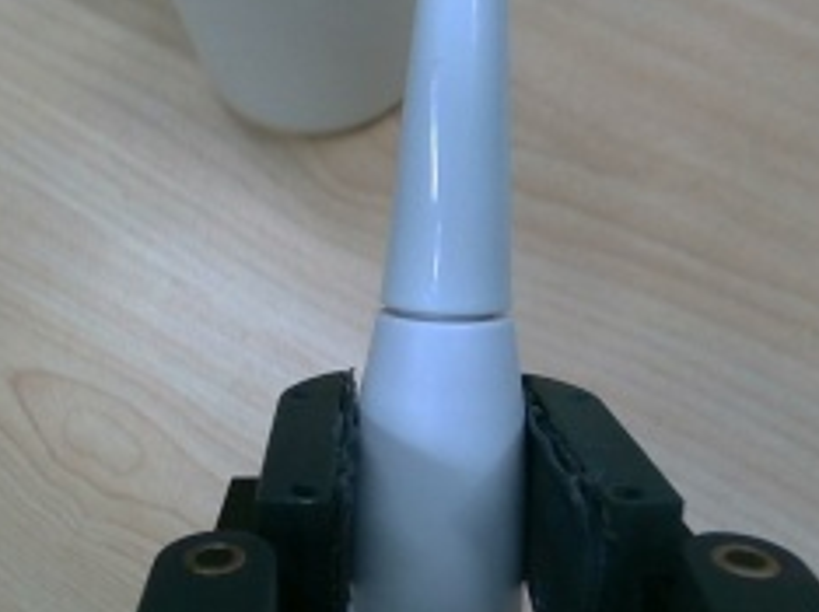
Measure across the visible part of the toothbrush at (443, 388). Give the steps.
Real span ≈ 1.9 cm
Endpoints: (363, 385), (521, 391)
Apparent span = sqrt((521 - 363)^2 + (391 - 385)^2) = 158 px
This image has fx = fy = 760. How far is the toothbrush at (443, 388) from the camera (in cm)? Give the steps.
Depth = focal length * real span / apparent span = 760 * 1.9 / 158 = 9.1 cm
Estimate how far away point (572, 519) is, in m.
0.08
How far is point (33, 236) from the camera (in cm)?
21.6
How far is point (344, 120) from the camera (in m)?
0.21
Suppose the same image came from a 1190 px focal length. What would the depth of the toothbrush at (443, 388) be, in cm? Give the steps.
Depth = focal length * real span / apparent span = 1190 * 1.9 / 158 = 14.3 cm
